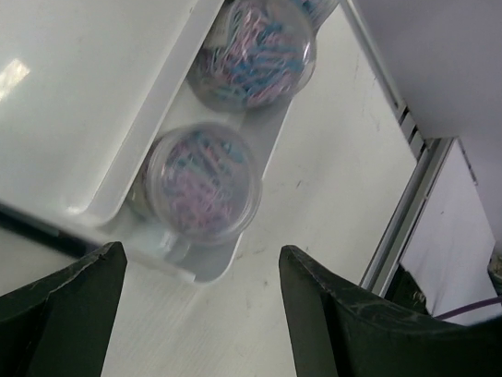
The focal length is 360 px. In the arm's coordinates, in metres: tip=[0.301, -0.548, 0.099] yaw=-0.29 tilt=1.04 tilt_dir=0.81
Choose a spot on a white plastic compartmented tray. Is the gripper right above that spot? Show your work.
White plastic compartmented tray: at (64, 79)
Spot straight below the gripper: (131, 240)
Gap right in the picture ≈ -0.039 m
Gap up in the picture ≈ 0.080 m
Picture right, in the arm's axes = (cos(yaw), sin(yaw)) = (cos(-0.29), sin(-0.29)) = (0.958, -0.286)
Picture up, in the arm's axes = (-sin(yaw), cos(yaw)) = (0.286, 0.958)
Move = gap right · picture right + gap up · picture up = -0.039 · (0.958, -0.286) + 0.080 · (0.286, 0.958) = (-0.014, 0.088) m
New position = tip + move = (0.301, -0.548) + (-0.014, 0.088) = (0.287, -0.460) m
Length of the move = √((-0.014)² + 0.088²) = 0.089 m
Lined up (within 0.02 m)? 0.089 ≥ 0.02, so no
